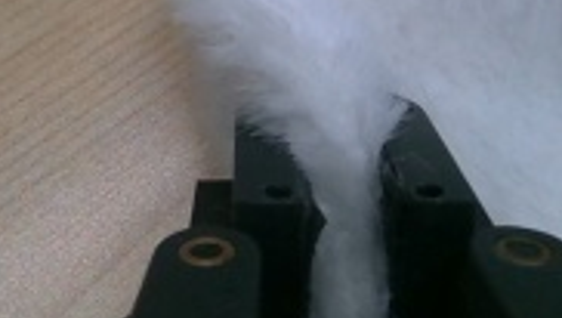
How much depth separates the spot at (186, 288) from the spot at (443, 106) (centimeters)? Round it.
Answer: I'd say 4 centimeters.
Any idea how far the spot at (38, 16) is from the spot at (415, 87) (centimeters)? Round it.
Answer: Estimated: 7 centimeters.
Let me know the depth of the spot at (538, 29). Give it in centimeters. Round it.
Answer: Around 11 centimeters.
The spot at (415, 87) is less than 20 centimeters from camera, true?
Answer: yes
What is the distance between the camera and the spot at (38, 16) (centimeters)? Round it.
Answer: Roughly 12 centimeters from the viewpoint.
